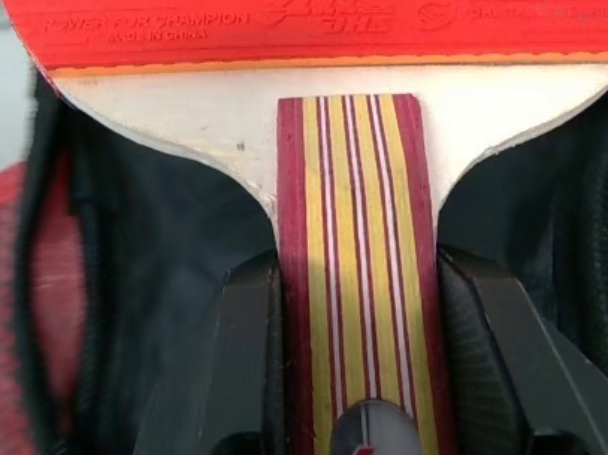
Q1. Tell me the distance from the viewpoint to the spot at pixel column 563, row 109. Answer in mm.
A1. approx. 109 millimetres

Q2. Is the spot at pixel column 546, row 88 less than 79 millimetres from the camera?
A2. no

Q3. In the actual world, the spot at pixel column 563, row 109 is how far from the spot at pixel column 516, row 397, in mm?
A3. approx. 67 millimetres

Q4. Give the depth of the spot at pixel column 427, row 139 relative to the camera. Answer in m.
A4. approx. 0.104 metres

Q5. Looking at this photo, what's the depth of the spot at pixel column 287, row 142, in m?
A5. approx. 0.101 metres

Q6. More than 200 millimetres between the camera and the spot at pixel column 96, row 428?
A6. no

